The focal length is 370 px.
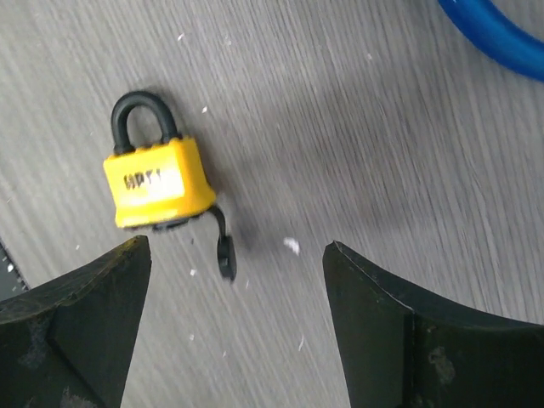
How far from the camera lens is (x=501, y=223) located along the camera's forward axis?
0.577 ft

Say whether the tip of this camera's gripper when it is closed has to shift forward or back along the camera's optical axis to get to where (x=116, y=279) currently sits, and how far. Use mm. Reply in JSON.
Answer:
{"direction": "back", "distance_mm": 42}

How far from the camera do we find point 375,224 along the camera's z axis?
186 mm

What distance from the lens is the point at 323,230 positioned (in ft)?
0.630

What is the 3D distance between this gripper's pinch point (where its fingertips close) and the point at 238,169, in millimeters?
52

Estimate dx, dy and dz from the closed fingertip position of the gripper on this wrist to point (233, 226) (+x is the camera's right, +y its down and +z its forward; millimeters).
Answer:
(-7, -5, 51)

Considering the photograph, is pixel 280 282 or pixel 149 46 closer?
pixel 149 46

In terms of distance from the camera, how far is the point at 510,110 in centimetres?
15.9

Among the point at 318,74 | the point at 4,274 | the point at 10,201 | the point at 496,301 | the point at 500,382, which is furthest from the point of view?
the point at 4,274

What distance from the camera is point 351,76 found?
0.536 ft

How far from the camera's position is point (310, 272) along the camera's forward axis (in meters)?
0.202

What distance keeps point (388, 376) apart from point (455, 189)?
0.376 feet

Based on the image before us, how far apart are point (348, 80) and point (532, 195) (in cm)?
9.6

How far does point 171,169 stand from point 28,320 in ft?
0.355

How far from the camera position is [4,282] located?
247mm

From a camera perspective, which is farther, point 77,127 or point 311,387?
point 311,387

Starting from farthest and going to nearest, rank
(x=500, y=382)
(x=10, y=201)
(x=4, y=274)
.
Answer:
1. (x=4, y=274)
2. (x=10, y=201)
3. (x=500, y=382)

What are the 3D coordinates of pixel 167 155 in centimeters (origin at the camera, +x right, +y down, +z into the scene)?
(-4.8, -2.2, 16.5)

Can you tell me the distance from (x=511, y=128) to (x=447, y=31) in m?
0.049

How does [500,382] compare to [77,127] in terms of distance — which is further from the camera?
[77,127]

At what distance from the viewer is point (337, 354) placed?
21.9cm

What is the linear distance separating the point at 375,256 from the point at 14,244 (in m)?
0.229

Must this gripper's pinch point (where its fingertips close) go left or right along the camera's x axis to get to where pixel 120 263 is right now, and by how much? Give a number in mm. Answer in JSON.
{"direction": "left", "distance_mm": 32}

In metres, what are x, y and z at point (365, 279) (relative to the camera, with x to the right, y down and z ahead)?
(0.025, 0.021, 0.102)

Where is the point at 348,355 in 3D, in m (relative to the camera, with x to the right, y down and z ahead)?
(0.024, 0.048, 0.117)

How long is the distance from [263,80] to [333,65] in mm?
32

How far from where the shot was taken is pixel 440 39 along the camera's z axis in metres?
0.153
